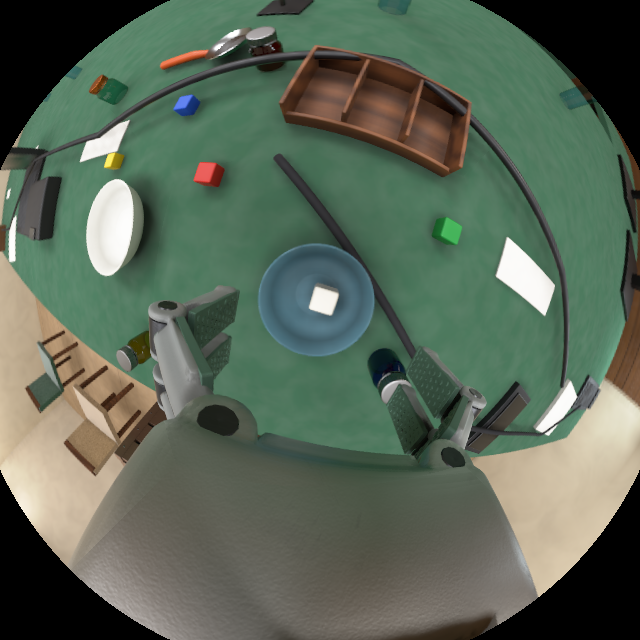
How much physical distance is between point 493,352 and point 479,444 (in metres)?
0.260

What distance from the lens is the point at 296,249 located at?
202 mm

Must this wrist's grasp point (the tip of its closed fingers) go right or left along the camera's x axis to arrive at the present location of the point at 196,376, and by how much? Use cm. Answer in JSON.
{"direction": "left", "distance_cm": 3.2}

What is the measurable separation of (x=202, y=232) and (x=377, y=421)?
16.05 inches

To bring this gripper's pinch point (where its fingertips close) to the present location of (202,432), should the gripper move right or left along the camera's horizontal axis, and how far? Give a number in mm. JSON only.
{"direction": "left", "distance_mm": 21}

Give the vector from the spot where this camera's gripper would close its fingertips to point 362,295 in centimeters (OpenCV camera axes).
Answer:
(4.7, -5.0, 11.0)

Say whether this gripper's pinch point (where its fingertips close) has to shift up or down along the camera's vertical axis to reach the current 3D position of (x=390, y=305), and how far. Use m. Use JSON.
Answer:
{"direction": "up", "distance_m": 0.040}

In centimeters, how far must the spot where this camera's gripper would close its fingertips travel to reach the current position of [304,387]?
20.6

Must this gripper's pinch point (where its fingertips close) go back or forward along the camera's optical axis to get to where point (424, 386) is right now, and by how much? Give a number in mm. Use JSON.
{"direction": "back", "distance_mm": 23}

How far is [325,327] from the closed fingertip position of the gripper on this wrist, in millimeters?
140

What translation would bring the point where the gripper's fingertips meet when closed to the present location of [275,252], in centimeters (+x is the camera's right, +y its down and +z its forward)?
(-5.6, -10.5, 12.3)

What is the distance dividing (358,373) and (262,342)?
0.146 metres

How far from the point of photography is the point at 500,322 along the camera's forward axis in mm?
273

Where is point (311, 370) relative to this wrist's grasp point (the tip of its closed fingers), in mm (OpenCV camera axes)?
(-13, 52, 177)

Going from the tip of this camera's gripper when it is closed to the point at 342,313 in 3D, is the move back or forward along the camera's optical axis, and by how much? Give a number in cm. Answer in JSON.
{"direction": "forward", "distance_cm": 13.4}

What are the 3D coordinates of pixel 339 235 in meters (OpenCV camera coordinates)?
(0.022, -0.097, 0.231)

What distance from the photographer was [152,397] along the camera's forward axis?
1.323 metres

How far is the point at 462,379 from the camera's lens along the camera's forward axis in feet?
1.016

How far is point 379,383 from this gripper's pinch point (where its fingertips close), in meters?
0.144

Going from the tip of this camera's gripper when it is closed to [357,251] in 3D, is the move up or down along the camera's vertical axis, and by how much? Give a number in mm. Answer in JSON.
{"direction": "up", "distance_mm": 105}
